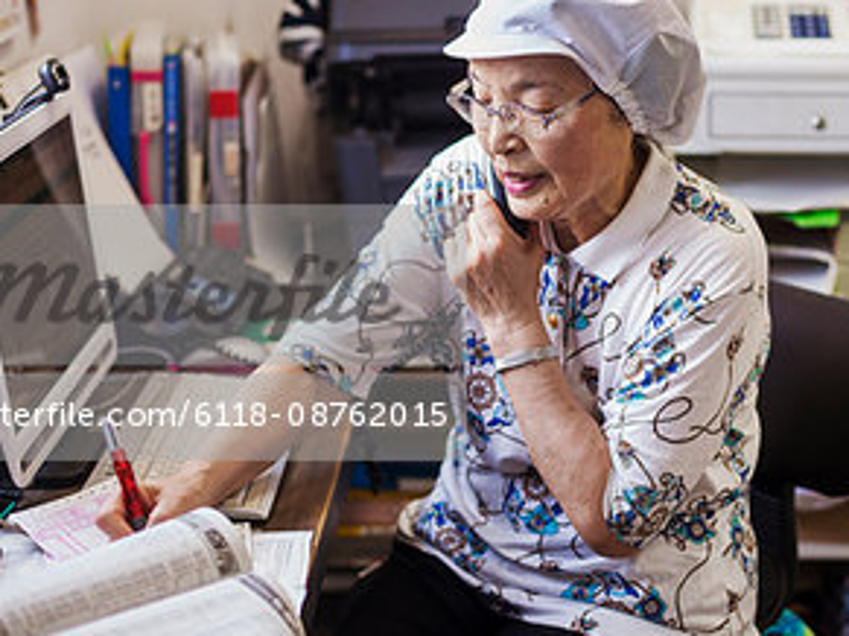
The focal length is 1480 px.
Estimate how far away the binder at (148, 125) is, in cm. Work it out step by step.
Opposite edges: (146, 25), (146, 203)
Actual size ≈ 31.1 cm
Size in the image = 203 − 25 = 178 px
Depth = focal length × actual size ÷ size in the image = 1480 × 31.1 ÷ 178 = 258.6 cm
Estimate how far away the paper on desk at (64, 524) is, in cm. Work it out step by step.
Opposite edges: (12, 525), (118, 486)
Actual size ≈ 11.8 cm
Size in the image = √((118 − 12)² + (525 − 486)²) = 113 px
Depth = focal length × actual size ÷ size in the image = 1480 × 11.8 ÷ 113 = 154.5 cm
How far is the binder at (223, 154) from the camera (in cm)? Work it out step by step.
Opposite edges: (223, 33), (223, 246)
Actual size ≈ 37.7 cm
Size in the image = 246 − 33 = 213 px
Depth = focal length × actual size ÷ size in the image = 1480 × 37.7 ÷ 213 = 262.0 cm
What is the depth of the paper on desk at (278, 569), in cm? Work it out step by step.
Opposite edges: (299, 530), (299, 613)
Actual size ≈ 8.5 cm
Size in the image = 613 − 530 = 83 px
Depth = focal length × actual size ÷ size in the image = 1480 × 8.5 ÷ 83 = 151.6 cm
